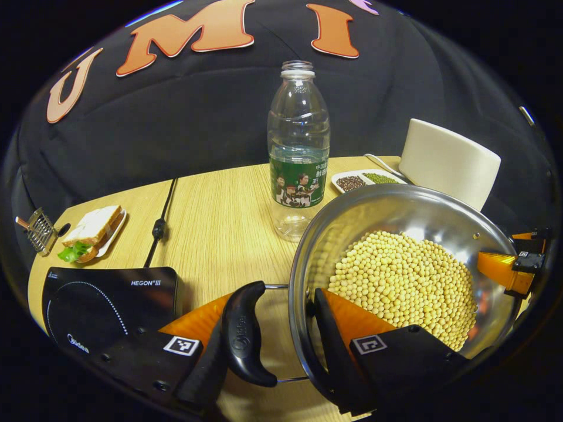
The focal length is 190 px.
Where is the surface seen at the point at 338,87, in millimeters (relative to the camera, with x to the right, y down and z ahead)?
(142, -339, 344)

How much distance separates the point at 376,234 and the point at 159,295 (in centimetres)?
21.3

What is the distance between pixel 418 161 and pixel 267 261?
343 mm

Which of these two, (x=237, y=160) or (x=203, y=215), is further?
(x=237, y=160)

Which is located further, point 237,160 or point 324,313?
point 237,160

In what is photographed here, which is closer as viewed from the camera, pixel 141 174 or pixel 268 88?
pixel 268 88

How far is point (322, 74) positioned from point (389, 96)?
0.678ft

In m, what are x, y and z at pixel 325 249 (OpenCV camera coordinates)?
(0.037, 0.037, 0.153)

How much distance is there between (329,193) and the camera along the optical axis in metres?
0.296

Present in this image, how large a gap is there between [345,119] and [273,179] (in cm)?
36.9

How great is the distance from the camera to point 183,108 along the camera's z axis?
317mm

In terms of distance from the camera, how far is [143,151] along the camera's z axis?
1.154ft

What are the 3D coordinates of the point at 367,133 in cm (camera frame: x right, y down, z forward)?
(23.2, -23.6, 42.6)

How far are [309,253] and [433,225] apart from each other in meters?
0.168

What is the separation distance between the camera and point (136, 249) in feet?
0.612

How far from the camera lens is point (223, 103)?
335 mm

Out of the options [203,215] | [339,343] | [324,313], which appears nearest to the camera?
[339,343]

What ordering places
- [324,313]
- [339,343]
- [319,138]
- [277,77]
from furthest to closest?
[277,77]
[319,138]
[324,313]
[339,343]

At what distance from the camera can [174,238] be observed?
0.208 m

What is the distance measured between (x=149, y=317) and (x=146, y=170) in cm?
45.2

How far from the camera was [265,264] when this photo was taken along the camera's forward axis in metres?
0.179

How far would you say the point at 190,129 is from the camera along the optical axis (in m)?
0.357

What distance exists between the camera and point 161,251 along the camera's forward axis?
18.9cm
